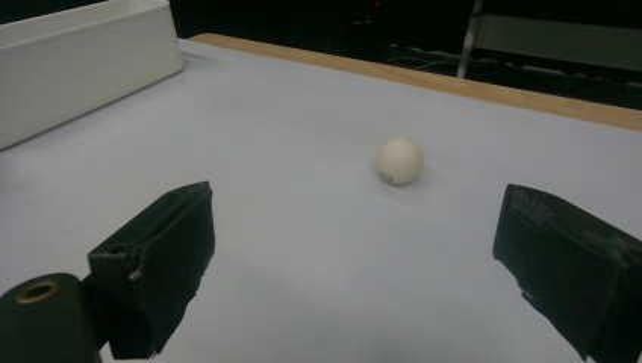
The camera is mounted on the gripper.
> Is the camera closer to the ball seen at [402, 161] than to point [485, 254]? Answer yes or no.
no
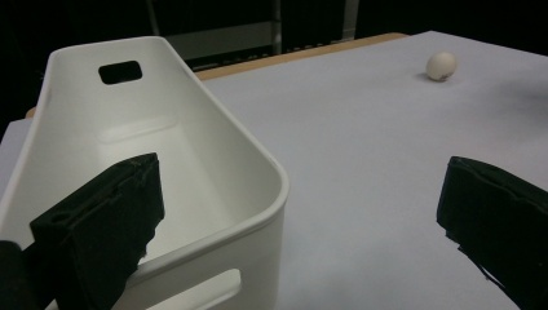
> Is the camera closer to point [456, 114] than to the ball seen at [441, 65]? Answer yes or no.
yes
